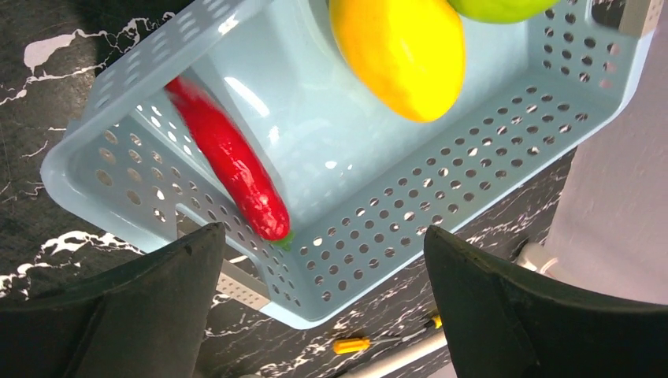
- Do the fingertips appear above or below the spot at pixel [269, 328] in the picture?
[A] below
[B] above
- B
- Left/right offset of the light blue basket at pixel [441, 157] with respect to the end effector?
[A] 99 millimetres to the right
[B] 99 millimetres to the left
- A
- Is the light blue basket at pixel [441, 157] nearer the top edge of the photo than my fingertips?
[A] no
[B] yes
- B
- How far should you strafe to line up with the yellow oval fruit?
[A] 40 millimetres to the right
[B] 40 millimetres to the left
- A
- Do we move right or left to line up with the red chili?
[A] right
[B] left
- B
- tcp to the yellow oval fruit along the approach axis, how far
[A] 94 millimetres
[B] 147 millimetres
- A
